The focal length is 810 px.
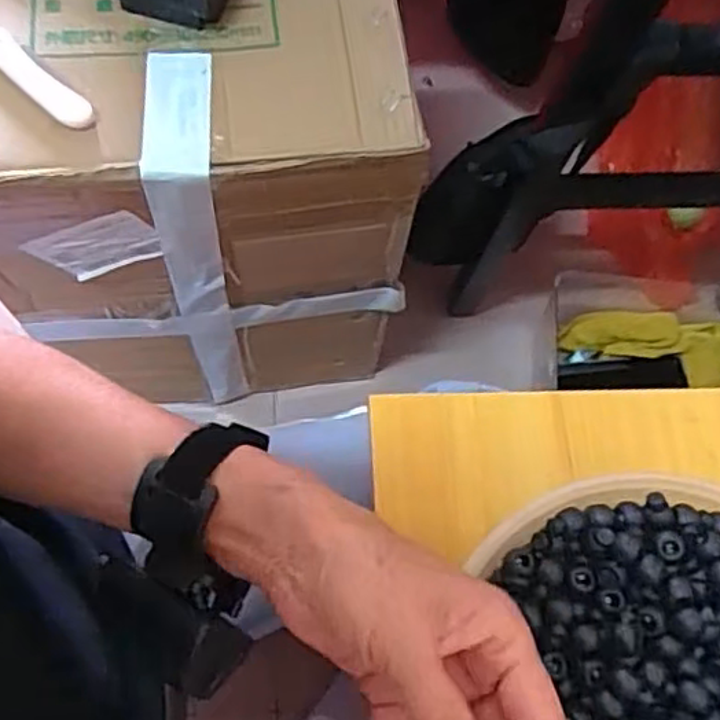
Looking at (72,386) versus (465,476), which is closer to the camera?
(72,386)

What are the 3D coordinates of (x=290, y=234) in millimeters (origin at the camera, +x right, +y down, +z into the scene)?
(-53, -96, 611)

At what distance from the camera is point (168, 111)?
516 millimetres

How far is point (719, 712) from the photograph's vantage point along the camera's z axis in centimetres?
37.9

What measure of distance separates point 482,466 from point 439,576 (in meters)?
0.17

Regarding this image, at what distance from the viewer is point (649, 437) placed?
1.497 feet

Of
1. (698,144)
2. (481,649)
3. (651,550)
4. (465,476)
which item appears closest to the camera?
(481,649)

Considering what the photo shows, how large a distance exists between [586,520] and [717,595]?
0.07 metres

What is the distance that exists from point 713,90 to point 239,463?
0.86 metres

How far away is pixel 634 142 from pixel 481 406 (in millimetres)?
696

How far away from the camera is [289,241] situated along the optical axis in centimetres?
62.2

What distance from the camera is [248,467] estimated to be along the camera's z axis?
0.31 meters

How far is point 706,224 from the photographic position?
3.378 feet

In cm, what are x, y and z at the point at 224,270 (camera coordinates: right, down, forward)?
(-11.0, -7.3, 64.7)

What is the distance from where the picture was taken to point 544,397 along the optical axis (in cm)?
45.6

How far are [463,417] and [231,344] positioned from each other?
1.228 ft

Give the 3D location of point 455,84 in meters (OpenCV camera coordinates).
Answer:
(0.132, -0.381, 1.106)

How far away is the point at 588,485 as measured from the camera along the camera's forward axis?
0.40 m

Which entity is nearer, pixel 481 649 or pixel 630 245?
pixel 481 649

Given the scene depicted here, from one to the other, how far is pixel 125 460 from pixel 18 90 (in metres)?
0.31

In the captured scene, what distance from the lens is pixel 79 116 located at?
502 mm

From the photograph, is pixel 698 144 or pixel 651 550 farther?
pixel 698 144

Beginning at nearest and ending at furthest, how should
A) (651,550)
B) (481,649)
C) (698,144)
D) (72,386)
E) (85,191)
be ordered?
1. (481,649)
2. (72,386)
3. (651,550)
4. (85,191)
5. (698,144)
